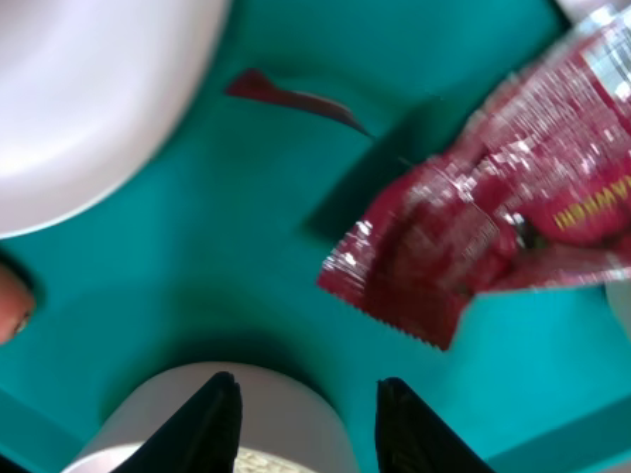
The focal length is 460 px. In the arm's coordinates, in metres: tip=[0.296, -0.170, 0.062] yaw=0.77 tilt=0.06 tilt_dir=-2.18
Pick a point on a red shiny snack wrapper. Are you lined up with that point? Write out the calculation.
Red shiny snack wrapper: at (592, 184)
Where the gripper would land: (318, 247)
Offset right in the picture: about 0.075 m
Offset up in the picture: about 0.030 m
Picture right, in the arm's axes = (cos(yaw), sin(yaw)) = (cos(0.77), sin(0.77)) = (0.718, 0.696)
Picture up, in the arm's axes = (-sin(yaw), cos(yaw)) = (-0.696, 0.718)
Move = offset right * picture right + offset up * picture up = 0.075 * (0.718, 0.696) + 0.030 * (-0.696, 0.718) = (0.033, 0.074) m
Target = tip + move = (0.296, -0.170) + (0.033, 0.074) = (0.329, -0.096) m
Length of the move = sqrt(0.033^2 + 0.074^2) = 0.081 m
Lined up (within 0.02 m)? 0.081 >= 0.02, so no
